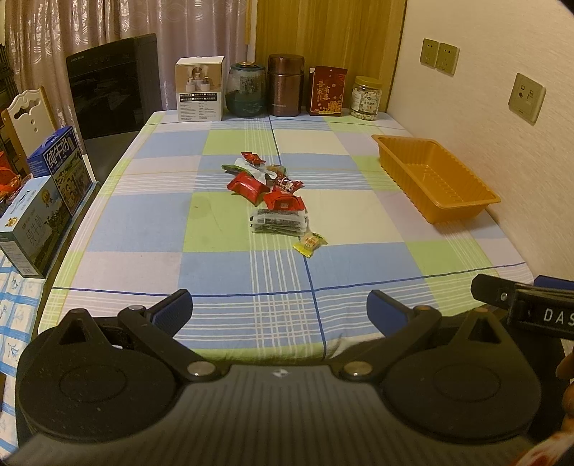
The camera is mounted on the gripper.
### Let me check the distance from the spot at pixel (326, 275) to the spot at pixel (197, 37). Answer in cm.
About 161.5 cm.

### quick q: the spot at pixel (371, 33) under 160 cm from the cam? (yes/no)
Yes.

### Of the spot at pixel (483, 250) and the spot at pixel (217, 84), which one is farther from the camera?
The spot at pixel (217, 84).

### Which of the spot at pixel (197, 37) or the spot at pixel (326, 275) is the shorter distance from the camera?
The spot at pixel (326, 275).

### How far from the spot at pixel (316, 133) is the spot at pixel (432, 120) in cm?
About 36.6 cm.

